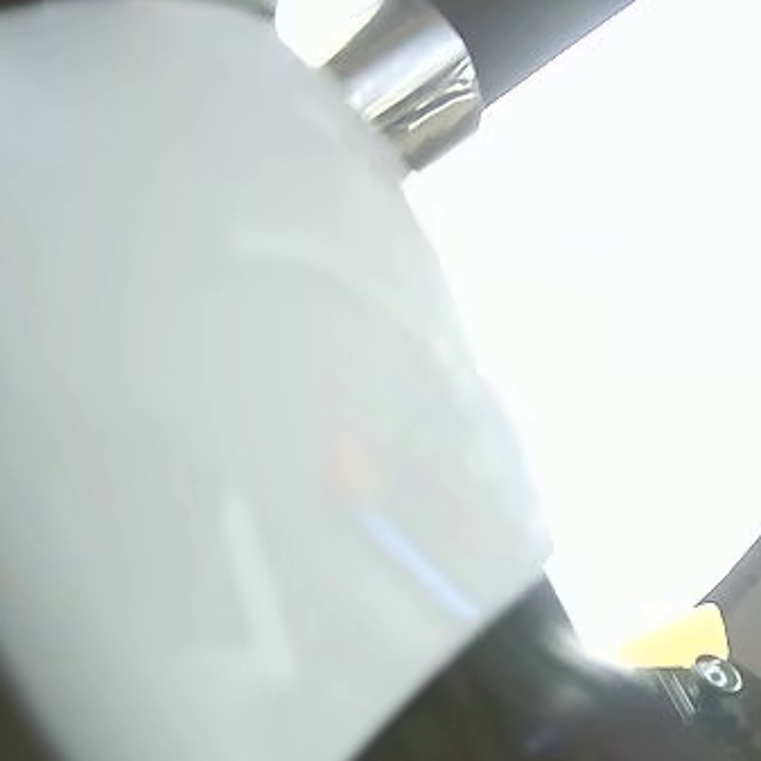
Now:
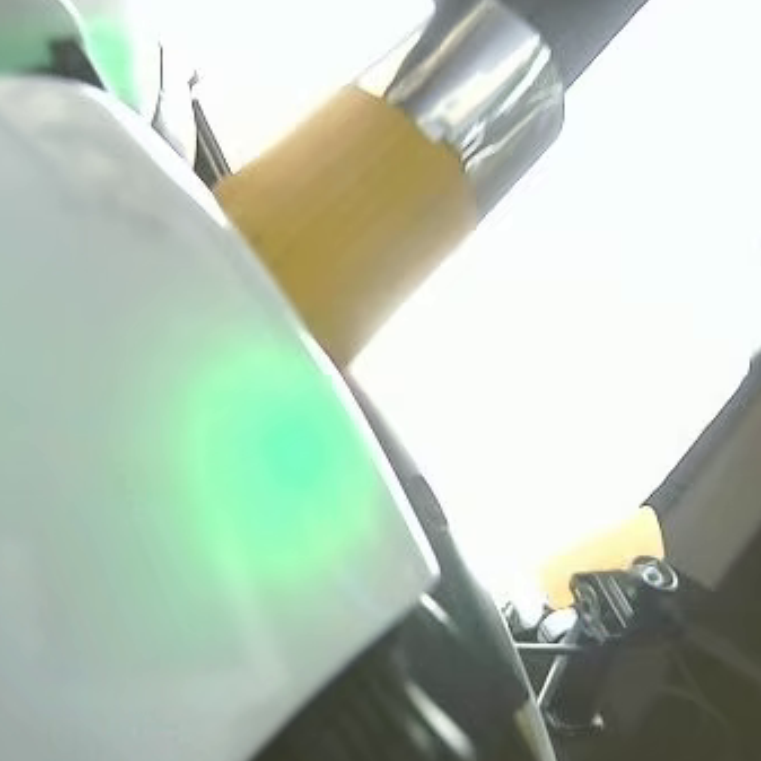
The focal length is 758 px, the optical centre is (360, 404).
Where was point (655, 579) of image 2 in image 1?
[719, 679]
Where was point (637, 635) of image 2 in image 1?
[700, 735]
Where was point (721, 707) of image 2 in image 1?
out of view
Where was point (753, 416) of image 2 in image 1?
out of view
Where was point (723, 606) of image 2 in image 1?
out of view
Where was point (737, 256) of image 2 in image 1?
out of view
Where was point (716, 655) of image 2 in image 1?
out of view
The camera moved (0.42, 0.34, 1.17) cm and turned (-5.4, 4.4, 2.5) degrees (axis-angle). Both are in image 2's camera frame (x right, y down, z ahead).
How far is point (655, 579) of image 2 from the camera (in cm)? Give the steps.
Same point in image 1: (719, 679)
Lens distortion: too large to triangulate
Depth by eye ≈ 33.9 cm
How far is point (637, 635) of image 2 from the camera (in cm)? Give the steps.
Same point in image 1: (700, 735)
Lens distortion: too large to triangulate
Depth by eye ≈ 33.6 cm
